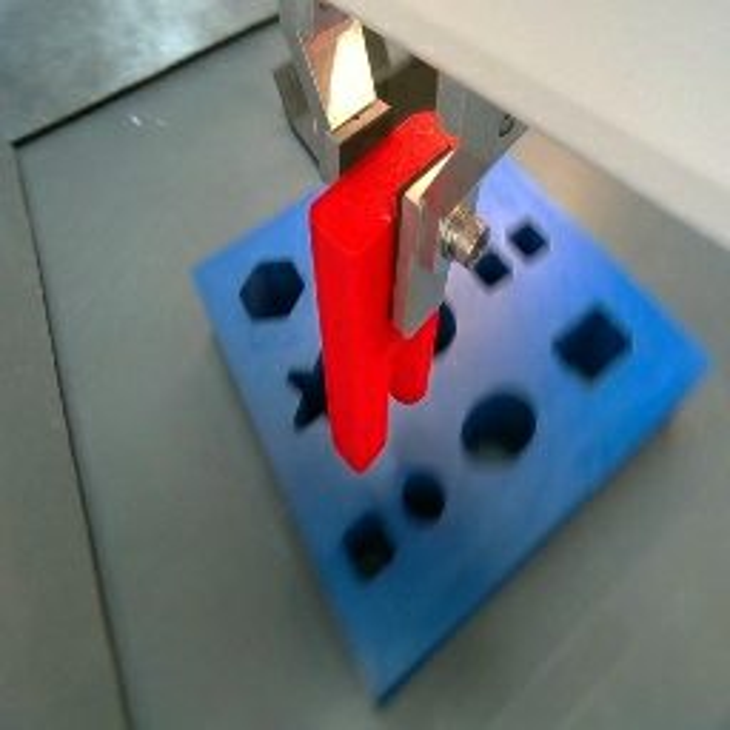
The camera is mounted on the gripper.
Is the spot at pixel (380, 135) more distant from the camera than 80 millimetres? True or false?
True.
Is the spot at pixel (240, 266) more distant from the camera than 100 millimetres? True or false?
True.
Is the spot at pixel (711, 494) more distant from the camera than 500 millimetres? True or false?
False.
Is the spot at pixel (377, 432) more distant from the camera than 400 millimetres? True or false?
False.
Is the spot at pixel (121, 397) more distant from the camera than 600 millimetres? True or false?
False.
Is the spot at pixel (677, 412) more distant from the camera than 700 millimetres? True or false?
False.
